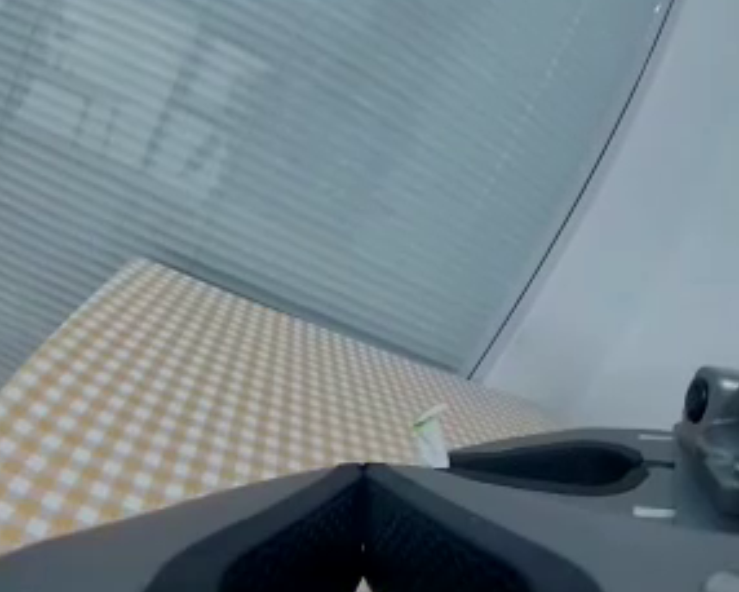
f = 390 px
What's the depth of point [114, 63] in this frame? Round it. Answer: 43 centimeters
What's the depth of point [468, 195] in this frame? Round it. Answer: 60 centimeters
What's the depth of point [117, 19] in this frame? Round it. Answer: 40 centimeters
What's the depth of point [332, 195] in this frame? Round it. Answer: 56 centimeters
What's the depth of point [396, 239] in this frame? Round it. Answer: 60 centimeters
